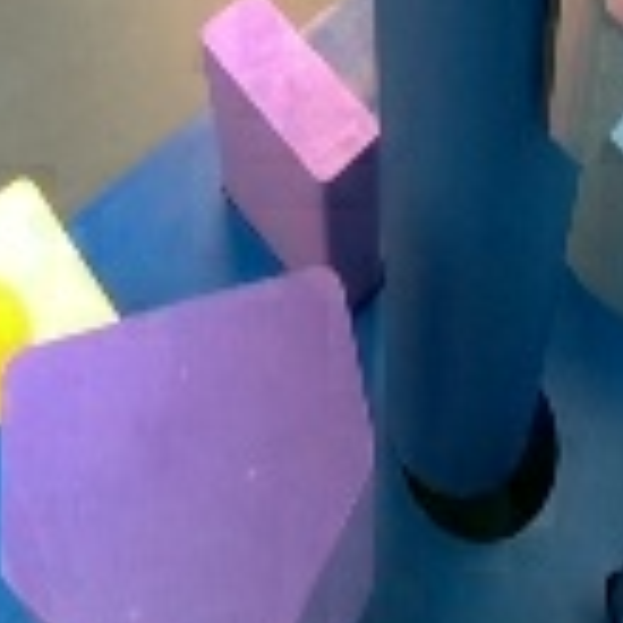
[request] Range to pixel (540, 206)?
[reply] 155 mm
[request] In this picture, how far from the camera is pixel (257, 201)?
[reply] 260 mm
[request] camera to pixel (127, 144) distance pls
[reply] 353 mm
[request] I want the one farther from the camera, pixel (399, 150) or pixel (93, 501).
[reply] pixel (399, 150)
[request] Judging from the image, how far is pixel (297, 42) from pixel (93, 501)?
[reply] 128 mm
[request] Which has the lower depth value, pixel (297, 42) or pixel (523, 42)?
[reply] pixel (523, 42)
[request] Let me check the distance from pixel (127, 144) to pixel (523, 42).
[reply] 249 mm
